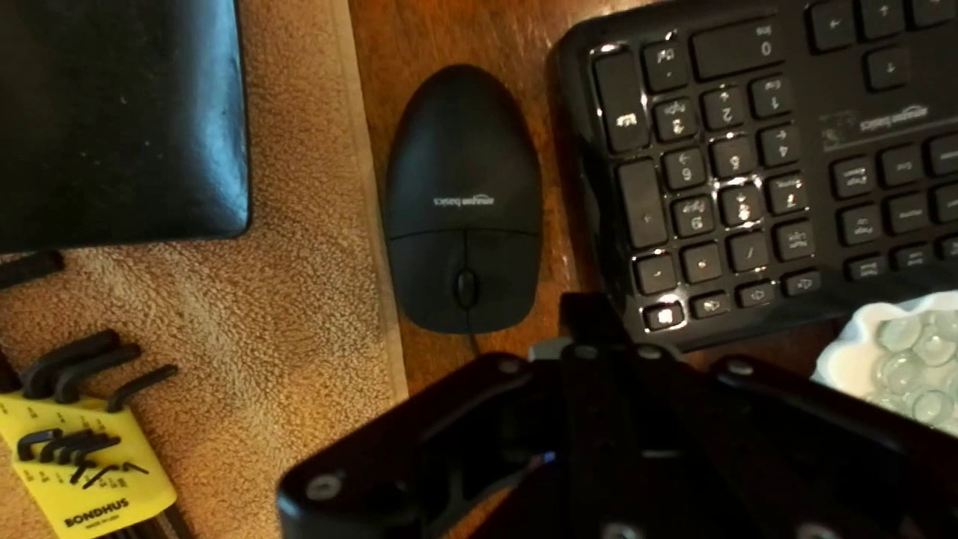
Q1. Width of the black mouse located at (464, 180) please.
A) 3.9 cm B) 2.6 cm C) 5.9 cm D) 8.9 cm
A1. C

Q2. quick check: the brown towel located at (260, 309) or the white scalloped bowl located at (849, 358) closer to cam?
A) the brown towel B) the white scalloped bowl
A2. B

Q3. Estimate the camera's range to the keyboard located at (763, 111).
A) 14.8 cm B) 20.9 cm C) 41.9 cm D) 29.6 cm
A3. B

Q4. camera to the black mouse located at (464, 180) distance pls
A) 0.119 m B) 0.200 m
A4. B

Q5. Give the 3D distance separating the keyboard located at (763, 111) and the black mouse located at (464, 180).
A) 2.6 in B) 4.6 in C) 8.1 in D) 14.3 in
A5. B

